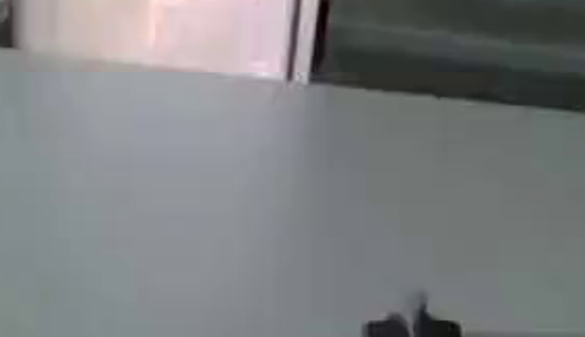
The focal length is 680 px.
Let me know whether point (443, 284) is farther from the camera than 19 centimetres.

yes

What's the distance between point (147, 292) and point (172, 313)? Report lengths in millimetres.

The straight-line distance between point (147, 292) and point (172, 313) is 18 millimetres.

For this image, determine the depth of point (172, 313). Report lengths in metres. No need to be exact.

Seen from the camera, point (172, 313) lies at a depth of 0.29 metres.

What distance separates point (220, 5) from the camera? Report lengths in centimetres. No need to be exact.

The depth of point (220, 5) is 168 centimetres.

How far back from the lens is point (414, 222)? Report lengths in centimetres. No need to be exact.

Point (414, 222) sits 39 centimetres from the camera.

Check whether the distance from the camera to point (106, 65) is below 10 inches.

no

